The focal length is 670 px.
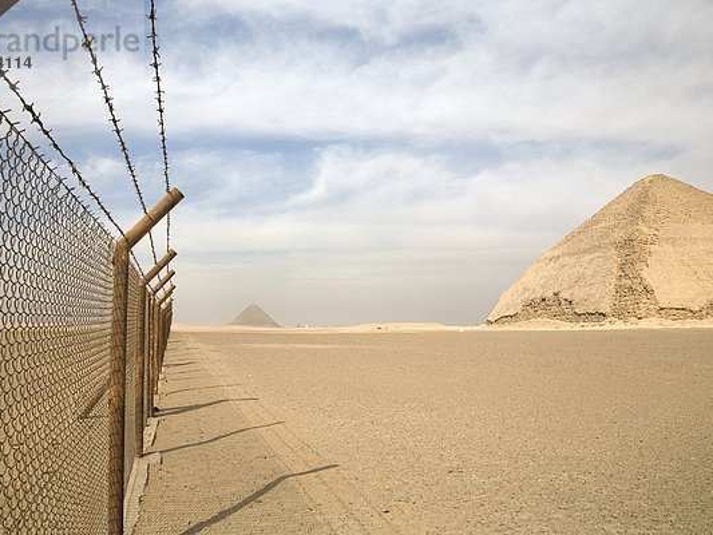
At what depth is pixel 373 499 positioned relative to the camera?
20.2 feet

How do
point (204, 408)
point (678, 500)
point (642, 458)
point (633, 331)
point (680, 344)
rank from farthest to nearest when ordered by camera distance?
1. point (633, 331)
2. point (680, 344)
3. point (204, 408)
4. point (642, 458)
5. point (678, 500)

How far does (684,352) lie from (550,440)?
19.6 meters

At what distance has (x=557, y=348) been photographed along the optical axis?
30.4 meters

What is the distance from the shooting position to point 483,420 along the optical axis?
10.8m

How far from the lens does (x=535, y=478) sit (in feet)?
23.1

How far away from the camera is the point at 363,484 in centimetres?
668

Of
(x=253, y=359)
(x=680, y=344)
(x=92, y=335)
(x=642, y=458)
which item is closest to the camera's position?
(x=92, y=335)

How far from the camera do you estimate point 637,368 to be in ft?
66.2

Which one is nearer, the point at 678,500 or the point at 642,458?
the point at 678,500

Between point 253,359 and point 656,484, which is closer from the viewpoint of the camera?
point 656,484

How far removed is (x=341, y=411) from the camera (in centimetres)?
1192

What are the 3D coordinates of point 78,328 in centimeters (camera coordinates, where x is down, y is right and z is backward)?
(34, -158, -377)

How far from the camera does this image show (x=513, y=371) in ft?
65.0

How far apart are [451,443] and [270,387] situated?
7533mm

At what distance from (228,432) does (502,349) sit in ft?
73.2

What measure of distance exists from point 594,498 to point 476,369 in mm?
14116

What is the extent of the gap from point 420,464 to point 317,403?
553 cm

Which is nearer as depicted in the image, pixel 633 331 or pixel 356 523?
pixel 356 523

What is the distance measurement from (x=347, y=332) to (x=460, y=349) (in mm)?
38188

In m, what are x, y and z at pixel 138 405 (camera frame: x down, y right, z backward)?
(1.49, -2.35, -7.20)

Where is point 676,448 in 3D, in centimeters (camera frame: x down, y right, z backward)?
(231, 407, -863)

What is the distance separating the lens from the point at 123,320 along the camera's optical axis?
176 inches
